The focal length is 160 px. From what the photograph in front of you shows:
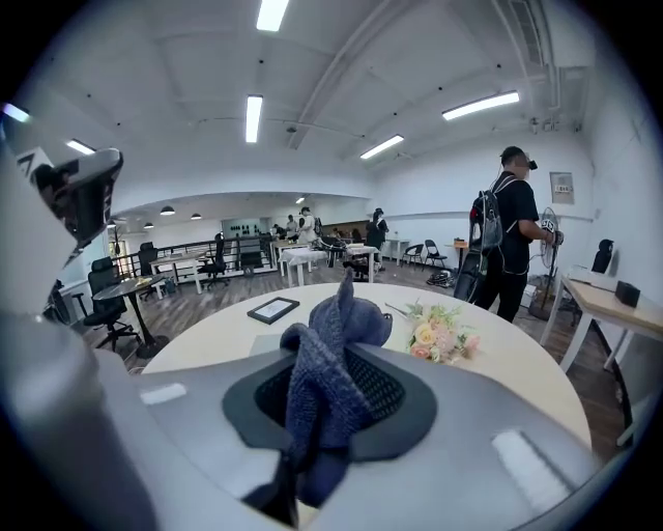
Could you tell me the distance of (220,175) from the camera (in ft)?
9.766

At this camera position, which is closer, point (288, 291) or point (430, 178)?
point (288, 291)

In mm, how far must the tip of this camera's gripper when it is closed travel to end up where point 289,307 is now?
456

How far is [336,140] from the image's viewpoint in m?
3.362

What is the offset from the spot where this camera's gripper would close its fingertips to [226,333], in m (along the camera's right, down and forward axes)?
(-0.299, 0.146, 0.276)

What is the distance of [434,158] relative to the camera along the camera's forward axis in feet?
9.635

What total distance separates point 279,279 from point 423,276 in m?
3.284

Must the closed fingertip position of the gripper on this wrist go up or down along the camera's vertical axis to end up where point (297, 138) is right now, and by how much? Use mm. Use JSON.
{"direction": "up", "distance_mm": 3070}

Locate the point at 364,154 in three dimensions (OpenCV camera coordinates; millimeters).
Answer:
(755, -2581, 3149)

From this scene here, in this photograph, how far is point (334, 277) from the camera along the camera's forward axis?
346.2 cm

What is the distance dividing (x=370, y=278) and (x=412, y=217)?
2877 mm

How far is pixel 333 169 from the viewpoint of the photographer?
4.290 metres

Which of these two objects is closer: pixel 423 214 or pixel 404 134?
pixel 404 134

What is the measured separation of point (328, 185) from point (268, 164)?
5.859 ft

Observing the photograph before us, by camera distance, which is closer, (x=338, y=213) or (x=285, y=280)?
(x=285, y=280)

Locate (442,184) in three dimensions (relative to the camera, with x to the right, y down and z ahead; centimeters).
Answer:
(262.6, -191.0, 298.7)

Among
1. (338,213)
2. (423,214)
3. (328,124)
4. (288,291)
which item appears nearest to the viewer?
(288,291)

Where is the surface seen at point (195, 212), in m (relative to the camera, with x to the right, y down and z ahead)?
(-5.226, -2.026, 4.689)

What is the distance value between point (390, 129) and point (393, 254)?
3.519 m

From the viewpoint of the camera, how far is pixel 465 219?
2.799 metres

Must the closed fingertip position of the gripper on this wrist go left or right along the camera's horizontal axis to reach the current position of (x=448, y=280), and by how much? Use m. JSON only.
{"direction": "right", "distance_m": 2.249}

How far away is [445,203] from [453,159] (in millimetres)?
1054

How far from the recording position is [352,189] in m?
4.715

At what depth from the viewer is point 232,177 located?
3.134 meters

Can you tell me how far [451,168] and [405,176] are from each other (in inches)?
51.36

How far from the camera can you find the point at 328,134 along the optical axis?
121.47 inches

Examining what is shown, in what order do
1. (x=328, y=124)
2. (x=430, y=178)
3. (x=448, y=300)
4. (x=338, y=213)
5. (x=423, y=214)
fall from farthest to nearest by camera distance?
(x=338, y=213) → (x=423, y=214) → (x=430, y=178) → (x=328, y=124) → (x=448, y=300)
